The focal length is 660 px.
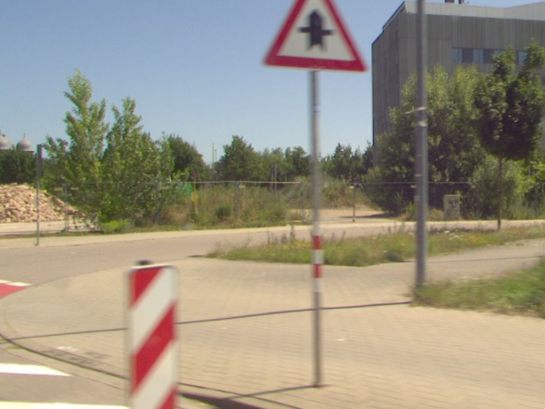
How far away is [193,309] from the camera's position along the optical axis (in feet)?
28.6

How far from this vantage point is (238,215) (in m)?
31.2

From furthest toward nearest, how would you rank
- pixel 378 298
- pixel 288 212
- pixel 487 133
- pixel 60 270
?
pixel 288 212
pixel 487 133
pixel 60 270
pixel 378 298

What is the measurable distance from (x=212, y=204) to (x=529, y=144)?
16394 mm

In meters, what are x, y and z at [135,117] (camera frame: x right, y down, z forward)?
(-5.74, -3.64, 29.90)

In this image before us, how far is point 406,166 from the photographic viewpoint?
37.9 m

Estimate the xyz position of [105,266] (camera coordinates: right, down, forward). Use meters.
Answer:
(-3.71, 1.33, 16.03)

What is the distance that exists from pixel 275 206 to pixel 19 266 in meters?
18.1

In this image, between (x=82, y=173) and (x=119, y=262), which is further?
(x=82, y=173)

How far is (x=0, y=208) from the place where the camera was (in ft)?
143

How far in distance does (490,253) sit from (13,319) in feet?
35.0

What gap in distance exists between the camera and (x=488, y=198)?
114 ft

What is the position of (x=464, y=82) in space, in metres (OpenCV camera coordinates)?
(11.83, -7.29, 39.39)

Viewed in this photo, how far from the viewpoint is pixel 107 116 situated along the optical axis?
97.6 feet

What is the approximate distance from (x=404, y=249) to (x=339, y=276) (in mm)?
3965

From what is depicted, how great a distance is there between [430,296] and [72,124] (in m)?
24.7

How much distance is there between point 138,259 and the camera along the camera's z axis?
17.1 m

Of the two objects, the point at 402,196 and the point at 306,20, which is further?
the point at 402,196

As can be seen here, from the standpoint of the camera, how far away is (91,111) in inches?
1168

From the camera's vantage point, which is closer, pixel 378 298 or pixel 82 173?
pixel 378 298

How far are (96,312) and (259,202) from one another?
24691 mm

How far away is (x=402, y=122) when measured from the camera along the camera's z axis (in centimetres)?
3938

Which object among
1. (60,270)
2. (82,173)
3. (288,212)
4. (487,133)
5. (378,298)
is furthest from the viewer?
(288,212)
